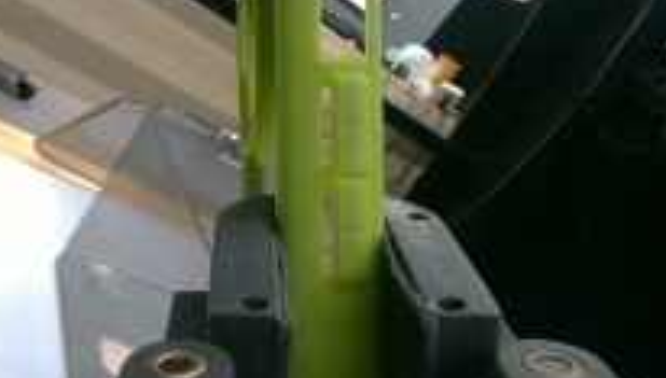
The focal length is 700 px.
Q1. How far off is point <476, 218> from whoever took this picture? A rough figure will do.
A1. approximately 157 cm

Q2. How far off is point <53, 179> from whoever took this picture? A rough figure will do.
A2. approximately 42 cm

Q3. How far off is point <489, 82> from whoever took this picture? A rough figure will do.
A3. approximately 153 cm

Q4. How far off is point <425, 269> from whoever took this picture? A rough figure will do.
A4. approximately 8 cm

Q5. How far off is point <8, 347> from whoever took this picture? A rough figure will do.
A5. approximately 28 cm

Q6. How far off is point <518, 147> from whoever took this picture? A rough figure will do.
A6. approximately 154 cm

